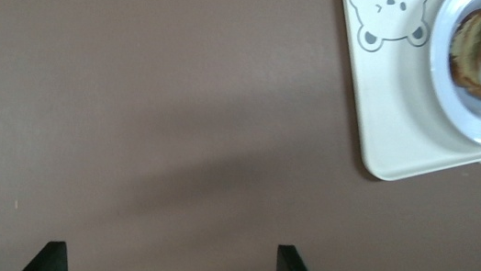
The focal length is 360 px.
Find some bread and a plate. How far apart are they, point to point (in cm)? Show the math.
Bread: pixel (469, 43), depth ~ 42.8 cm
Plate: pixel (463, 107), depth ~ 41.8 cm
Offset across the image ~ 8.0 cm
Depth offset = 42.8 - 41.8 = 1.0 cm
Straight-line distance = sqrt(offset across the image**2 + depth offset**2) = sqrt(8.0**2 + 1.0**2) = 8.1 cm
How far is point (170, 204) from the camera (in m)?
0.372
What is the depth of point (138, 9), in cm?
36.2
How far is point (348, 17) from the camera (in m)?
0.409
